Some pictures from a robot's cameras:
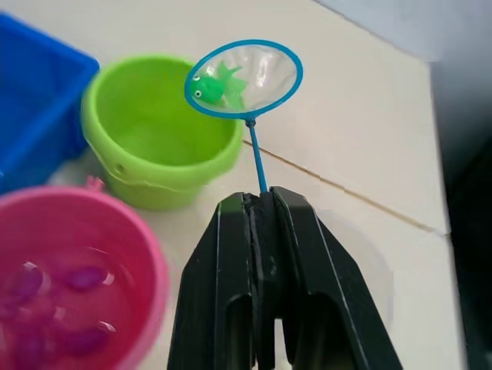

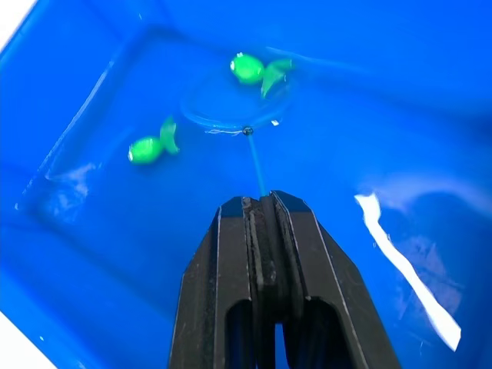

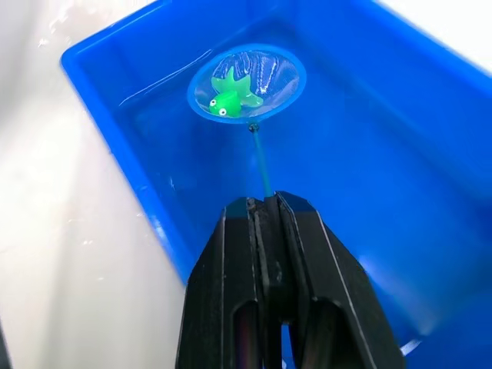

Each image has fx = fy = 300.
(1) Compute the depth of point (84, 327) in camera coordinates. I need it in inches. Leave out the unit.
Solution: 7.7
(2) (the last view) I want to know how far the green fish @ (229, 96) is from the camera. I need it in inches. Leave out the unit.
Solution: 7.6
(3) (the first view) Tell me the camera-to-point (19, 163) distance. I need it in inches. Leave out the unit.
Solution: 6.8
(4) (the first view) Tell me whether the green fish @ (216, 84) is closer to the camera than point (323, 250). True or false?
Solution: false
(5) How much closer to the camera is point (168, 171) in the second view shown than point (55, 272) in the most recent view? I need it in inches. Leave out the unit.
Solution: 1.7
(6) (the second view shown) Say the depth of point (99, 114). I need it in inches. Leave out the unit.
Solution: 7.8
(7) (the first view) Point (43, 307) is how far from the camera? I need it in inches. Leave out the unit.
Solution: 7.6
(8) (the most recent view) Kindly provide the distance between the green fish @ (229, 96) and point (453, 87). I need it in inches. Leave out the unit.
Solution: 5.1
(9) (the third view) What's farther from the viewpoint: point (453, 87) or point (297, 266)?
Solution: point (453, 87)
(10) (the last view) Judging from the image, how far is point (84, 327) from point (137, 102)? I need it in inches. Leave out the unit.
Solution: 6.8
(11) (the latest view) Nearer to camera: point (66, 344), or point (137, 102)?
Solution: point (66, 344)
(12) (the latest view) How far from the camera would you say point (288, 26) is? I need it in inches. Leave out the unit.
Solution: 10.1
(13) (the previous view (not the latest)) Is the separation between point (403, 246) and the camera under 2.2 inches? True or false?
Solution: false
